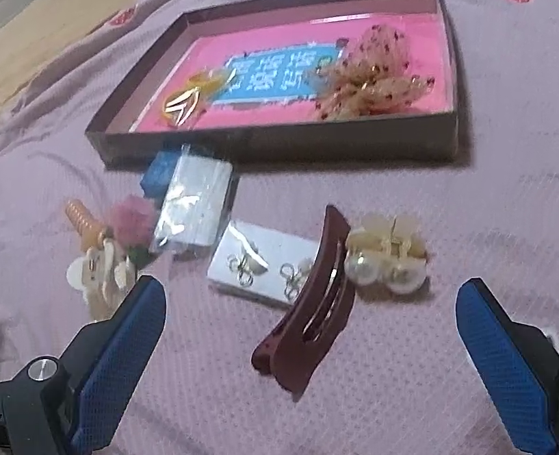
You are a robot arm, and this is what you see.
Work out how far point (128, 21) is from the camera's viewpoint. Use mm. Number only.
555
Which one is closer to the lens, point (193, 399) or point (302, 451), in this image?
point (302, 451)
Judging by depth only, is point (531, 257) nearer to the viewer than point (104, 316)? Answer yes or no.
yes
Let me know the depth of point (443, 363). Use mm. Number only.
184
